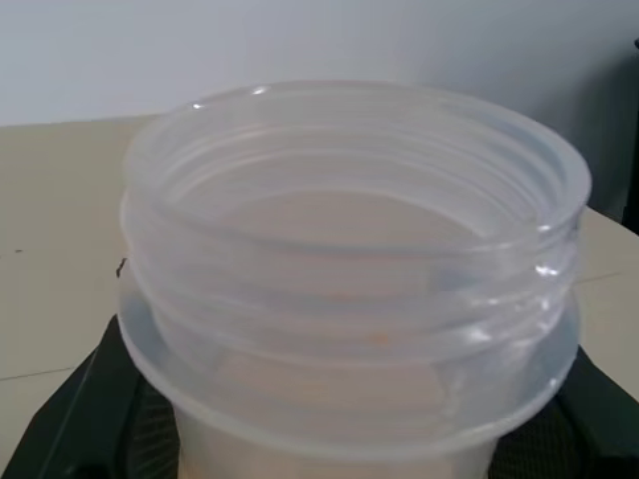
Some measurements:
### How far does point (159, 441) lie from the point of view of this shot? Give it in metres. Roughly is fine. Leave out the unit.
0.06

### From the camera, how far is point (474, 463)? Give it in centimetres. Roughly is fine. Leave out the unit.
7

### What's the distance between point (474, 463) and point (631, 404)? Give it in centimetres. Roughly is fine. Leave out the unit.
2

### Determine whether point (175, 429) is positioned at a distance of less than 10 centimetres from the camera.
yep

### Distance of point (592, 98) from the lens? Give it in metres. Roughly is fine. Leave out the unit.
0.85

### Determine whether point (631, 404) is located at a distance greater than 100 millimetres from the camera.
nope

